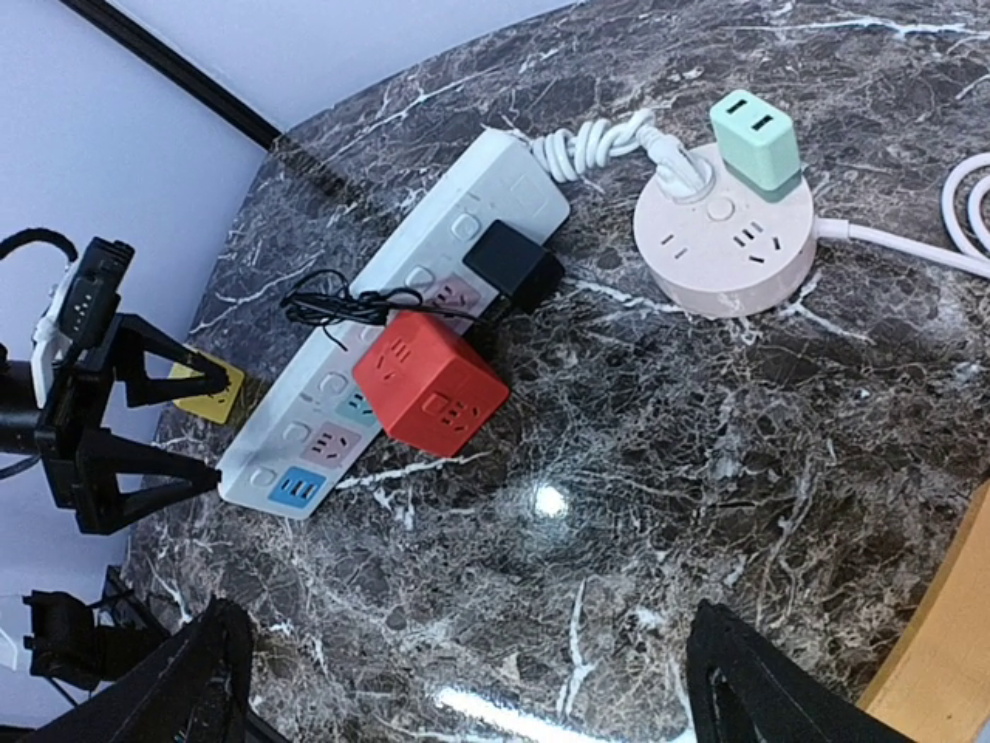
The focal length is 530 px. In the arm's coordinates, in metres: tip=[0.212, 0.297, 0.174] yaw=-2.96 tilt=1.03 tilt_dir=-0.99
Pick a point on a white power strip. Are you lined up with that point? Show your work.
White power strip: at (314, 424)
Going straight down, the gripper lands at: (675, 618)
Offset right in the picture ~ -0.198 m
Offset up in the picture ~ 0.122 m
Picture right, in the arm's axes = (cos(yaw), sin(yaw)) = (cos(-2.96), sin(-2.96)) = (-0.984, -0.181)
Picture up, in the arm's axes = (-sin(yaw), cos(yaw)) = (0.181, -0.984)
Move = offset right * picture right + offset up * picture up = -0.198 * (-0.984, -0.181) + 0.122 * (0.181, -0.984) = (0.217, -0.084) m
New position = tip + move = (0.212, 0.297) + (0.217, -0.084) = (0.429, 0.213) m
Length of the move = sqrt(0.217**2 + (-0.084)**2) = 0.233 m
Lined up (within 0.02 m)? 0.233 >= 0.02, so no
